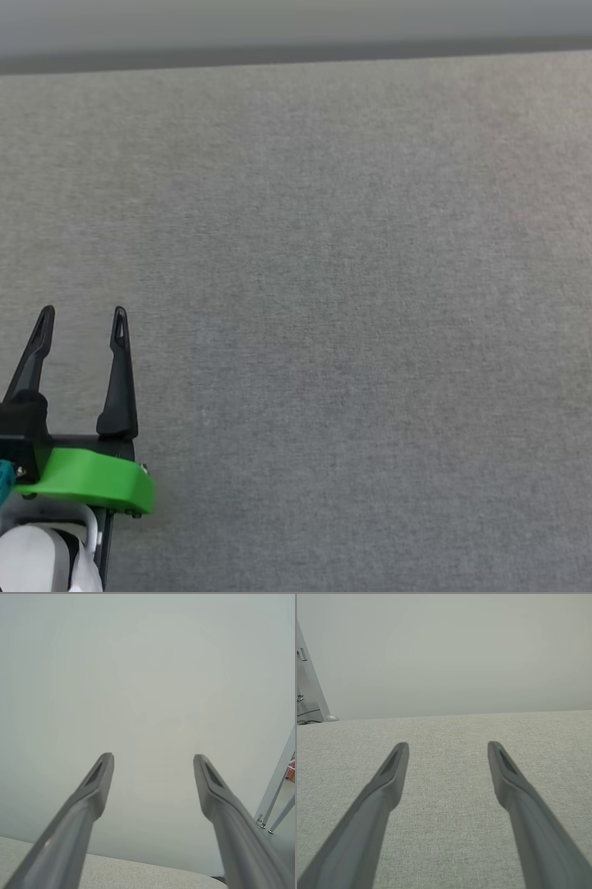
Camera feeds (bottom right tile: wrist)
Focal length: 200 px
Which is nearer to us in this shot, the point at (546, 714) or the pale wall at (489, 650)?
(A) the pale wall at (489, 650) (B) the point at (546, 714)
(B) the point at (546, 714)
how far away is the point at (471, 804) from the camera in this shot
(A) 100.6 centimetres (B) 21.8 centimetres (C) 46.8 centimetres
(B) 21.8 centimetres
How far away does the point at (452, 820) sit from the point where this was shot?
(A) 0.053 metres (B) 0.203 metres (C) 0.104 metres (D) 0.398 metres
(B) 0.203 metres
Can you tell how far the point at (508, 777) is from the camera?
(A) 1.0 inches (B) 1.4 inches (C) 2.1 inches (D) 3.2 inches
(D) 3.2 inches
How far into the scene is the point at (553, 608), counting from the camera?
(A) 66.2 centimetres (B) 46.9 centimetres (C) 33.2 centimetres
(B) 46.9 centimetres
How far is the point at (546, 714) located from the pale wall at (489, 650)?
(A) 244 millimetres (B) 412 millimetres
(A) 244 millimetres
